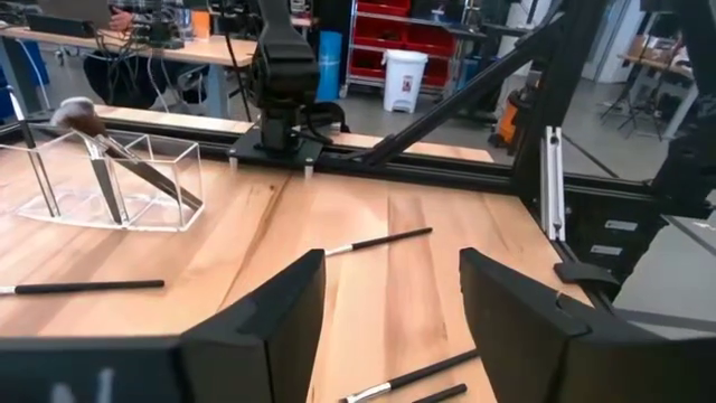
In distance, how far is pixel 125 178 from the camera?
1.477 feet

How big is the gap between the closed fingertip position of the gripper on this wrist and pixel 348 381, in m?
0.17

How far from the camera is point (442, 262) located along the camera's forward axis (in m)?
0.38

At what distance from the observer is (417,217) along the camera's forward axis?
0.45 meters

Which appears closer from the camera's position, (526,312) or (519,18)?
(526,312)

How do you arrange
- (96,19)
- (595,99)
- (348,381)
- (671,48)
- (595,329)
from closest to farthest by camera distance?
1. (595,329)
2. (348,381)
3. (96,19)
4. (671,48)
5. (595,99)

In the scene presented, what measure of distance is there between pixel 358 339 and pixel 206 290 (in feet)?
0.45

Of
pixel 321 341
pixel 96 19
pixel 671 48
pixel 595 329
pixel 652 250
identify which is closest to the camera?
pixel 595 329

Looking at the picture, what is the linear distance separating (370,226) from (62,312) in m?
0.29

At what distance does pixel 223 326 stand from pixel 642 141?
4.86m

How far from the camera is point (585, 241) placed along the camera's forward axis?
0.55 m

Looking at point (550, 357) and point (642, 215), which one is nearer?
point (550, 357)

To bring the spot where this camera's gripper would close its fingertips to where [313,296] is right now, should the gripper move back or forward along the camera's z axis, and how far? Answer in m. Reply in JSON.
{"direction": "back", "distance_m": 0.022}

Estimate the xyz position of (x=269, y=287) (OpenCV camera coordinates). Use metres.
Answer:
(-0.020, 0.018, 0.079)

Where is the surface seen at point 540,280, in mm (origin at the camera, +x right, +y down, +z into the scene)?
(184, 77, 368)

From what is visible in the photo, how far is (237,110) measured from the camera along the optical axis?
7.908 ft

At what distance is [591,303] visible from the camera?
0.34 metres

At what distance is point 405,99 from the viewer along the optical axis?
3807mm

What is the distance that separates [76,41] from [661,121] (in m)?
5.02

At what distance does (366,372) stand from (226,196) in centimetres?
28.5

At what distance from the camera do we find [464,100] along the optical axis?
1.562 ft

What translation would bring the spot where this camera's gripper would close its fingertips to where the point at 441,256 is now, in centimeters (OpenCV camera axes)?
(7.5, 3.6, 27.5)

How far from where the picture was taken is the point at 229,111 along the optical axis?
226.0 cm

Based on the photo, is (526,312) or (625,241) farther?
(625,241)

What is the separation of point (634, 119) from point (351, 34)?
332.3 centimetres

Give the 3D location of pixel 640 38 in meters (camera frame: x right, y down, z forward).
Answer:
(3.006, -1.786, 3.854)

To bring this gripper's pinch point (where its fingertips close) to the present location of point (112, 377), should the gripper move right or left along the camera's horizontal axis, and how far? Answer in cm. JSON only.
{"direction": "left", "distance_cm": 3.4}
